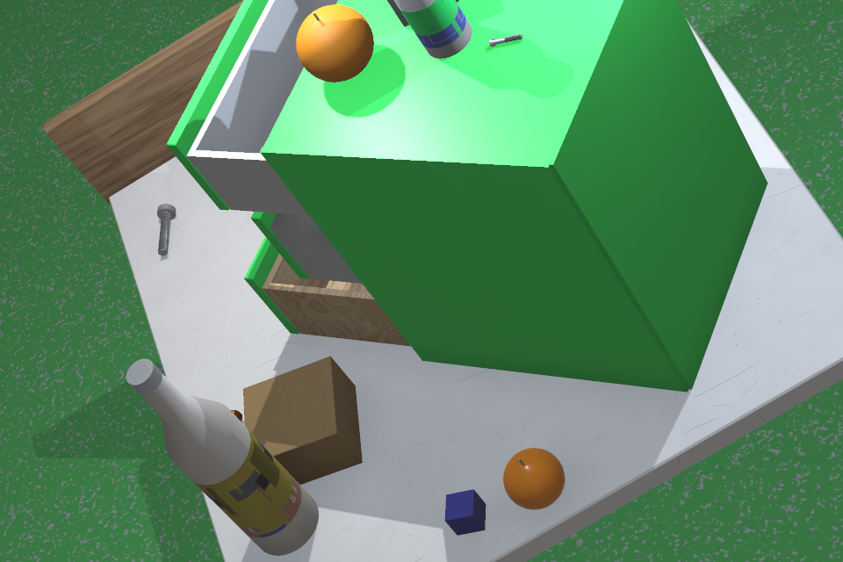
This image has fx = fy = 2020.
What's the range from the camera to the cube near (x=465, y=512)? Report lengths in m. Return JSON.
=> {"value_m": 2.01}
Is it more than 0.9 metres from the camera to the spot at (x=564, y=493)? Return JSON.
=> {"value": true}
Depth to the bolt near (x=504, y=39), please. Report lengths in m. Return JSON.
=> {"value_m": 1.87}
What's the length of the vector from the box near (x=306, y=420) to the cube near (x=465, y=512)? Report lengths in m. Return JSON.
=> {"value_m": 0.22}
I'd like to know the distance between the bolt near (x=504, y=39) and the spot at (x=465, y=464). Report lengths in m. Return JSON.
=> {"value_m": 0.47}
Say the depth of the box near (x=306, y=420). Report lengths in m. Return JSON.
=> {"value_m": 2.14}
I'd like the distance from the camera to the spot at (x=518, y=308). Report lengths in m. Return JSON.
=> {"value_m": 2.01}
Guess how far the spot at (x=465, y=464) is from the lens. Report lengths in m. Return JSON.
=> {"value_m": 2.09}
